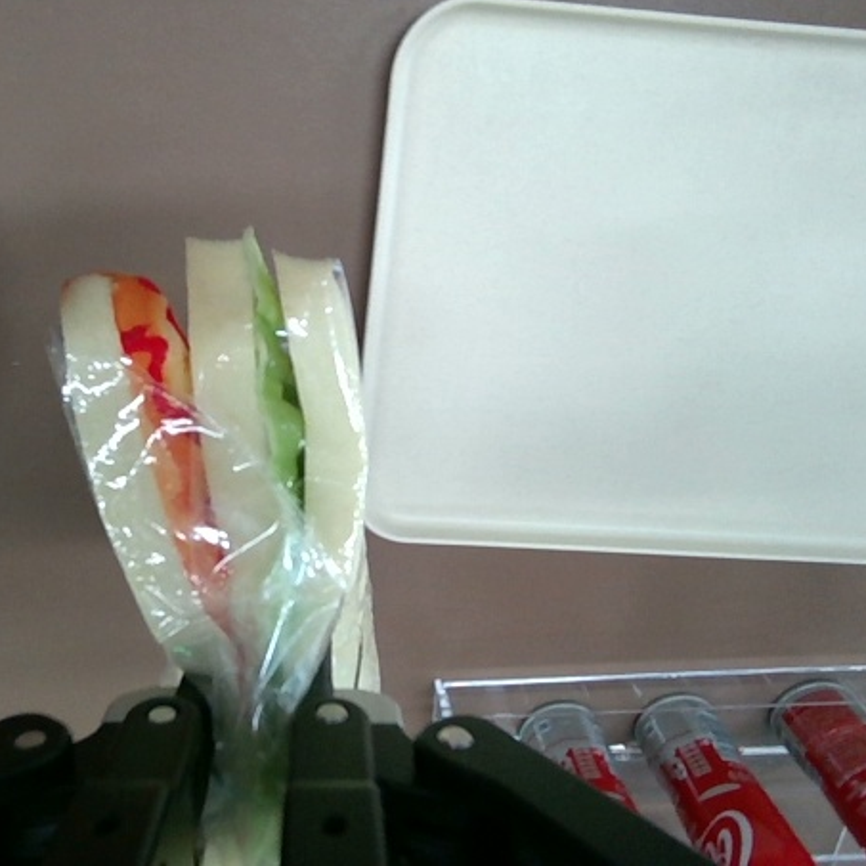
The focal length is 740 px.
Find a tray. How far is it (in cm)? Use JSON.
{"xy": [649, 312], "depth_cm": 36.7}
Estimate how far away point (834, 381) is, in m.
0.39
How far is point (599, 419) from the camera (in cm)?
39.0
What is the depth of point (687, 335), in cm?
37.3
